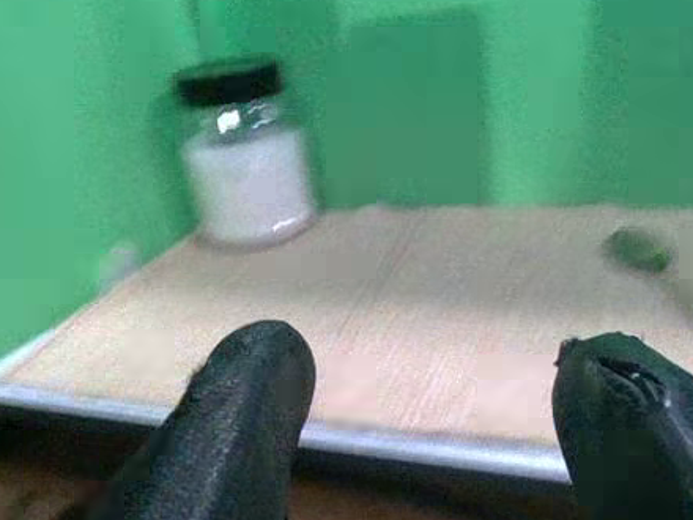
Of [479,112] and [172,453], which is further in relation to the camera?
[479,112]

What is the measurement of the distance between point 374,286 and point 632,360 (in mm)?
430

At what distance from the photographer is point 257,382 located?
0.08 m

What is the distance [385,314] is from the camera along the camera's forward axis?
468 mm

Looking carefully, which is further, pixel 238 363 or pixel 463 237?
pixel 463 237

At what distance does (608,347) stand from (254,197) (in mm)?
522

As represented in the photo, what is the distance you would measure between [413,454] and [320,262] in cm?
25.3

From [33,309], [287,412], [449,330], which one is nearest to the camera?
[287,412]

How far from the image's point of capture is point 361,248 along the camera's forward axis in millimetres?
580

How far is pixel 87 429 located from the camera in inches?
16.68

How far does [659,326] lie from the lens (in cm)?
40.4

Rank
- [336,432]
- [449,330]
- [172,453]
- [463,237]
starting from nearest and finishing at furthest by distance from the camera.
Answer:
[172,453] < [336,432] < [449,330] < [463,237]

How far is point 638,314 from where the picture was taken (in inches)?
16.59

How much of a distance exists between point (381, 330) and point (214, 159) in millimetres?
236

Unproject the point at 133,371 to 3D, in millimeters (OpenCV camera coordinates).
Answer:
(-146, 77, 445)

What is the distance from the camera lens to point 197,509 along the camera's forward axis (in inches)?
2.37

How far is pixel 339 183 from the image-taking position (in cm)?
66.3

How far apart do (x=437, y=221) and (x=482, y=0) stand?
19.3cm

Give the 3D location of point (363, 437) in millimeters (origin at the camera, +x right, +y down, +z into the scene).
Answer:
(9, 99, 354)

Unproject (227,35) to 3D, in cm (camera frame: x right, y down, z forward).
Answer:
(-11.4, -21.5, 64.1)

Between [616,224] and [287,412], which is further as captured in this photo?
[616,224]

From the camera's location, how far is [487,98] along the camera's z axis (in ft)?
1.90

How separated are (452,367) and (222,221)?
0.29 m
